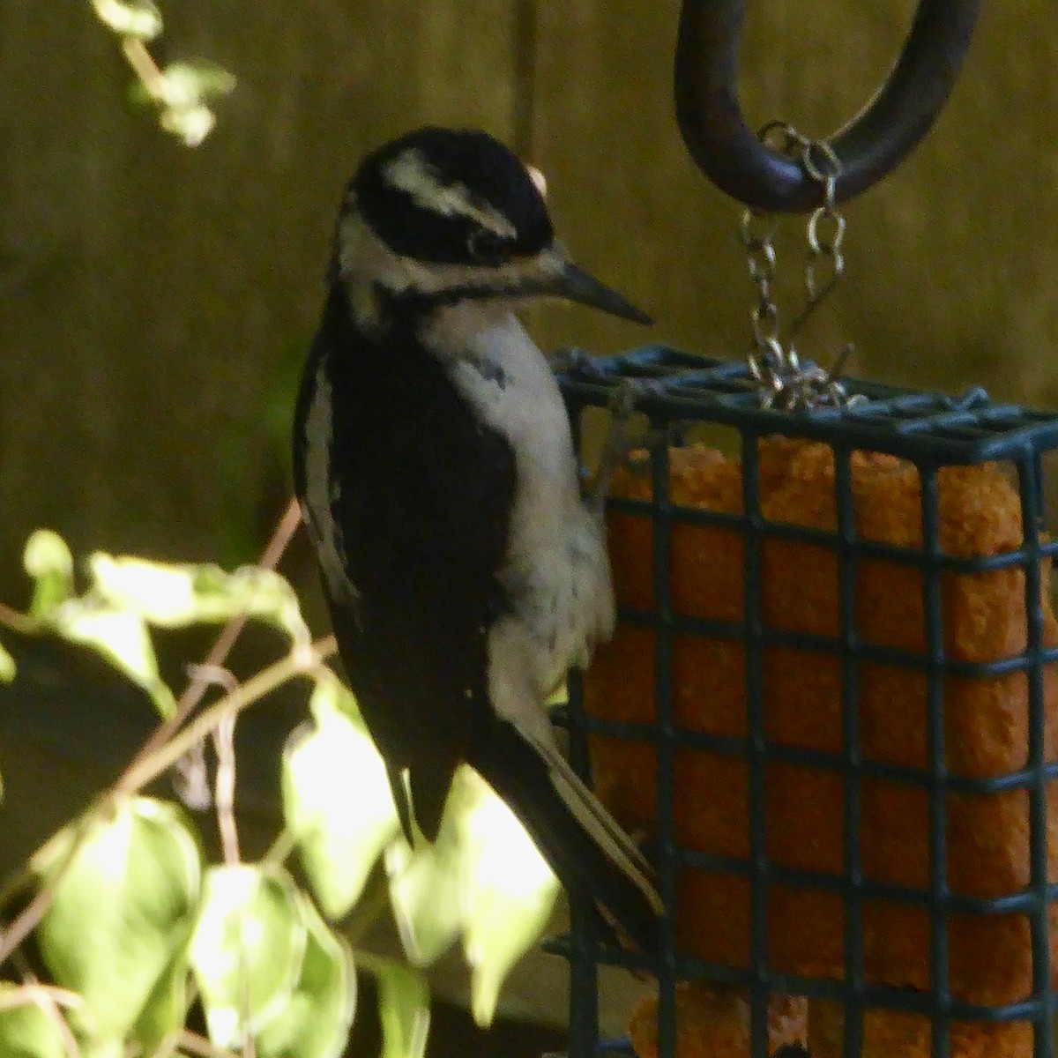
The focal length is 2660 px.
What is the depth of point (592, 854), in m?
0.58
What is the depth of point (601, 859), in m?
0.58
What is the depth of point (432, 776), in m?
0.62
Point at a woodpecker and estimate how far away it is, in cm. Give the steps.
Location: (459, 496)
Edge pixels: (408, 134), (618, 935)
Apparent span = sqrt((618 - 408)^2 + (935 - 134)^2) = 828 px
Physical span: about 18.5 cm
Depth = focal length * physical span / apparent span = 2660 * 18.5 / 828 = 59.4 cm
